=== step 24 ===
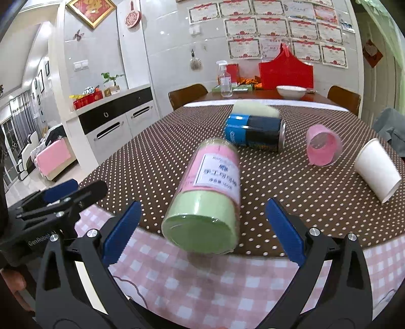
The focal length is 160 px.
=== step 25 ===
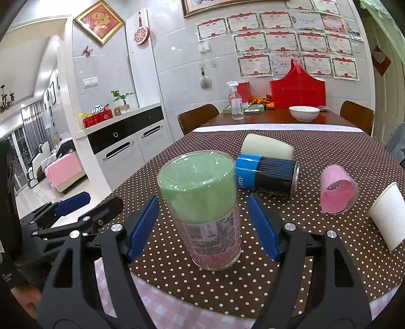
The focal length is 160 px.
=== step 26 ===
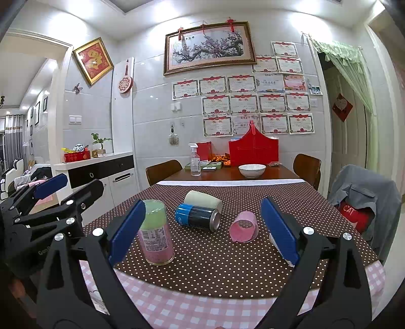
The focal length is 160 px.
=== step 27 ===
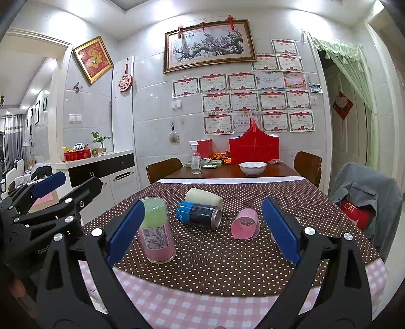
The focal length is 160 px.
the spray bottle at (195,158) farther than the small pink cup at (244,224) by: 707 millimetres
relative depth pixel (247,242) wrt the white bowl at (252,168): -527 millimetres
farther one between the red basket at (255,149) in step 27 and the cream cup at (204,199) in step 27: The red basket
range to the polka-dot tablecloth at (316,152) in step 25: 349 millimetres
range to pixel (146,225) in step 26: 249 millimetres
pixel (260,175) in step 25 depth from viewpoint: 243 millimetres
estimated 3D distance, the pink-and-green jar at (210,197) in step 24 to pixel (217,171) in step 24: 36 millimetres
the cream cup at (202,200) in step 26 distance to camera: 455 millimetres
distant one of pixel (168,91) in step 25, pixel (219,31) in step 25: Pixel (168,91) in step 25
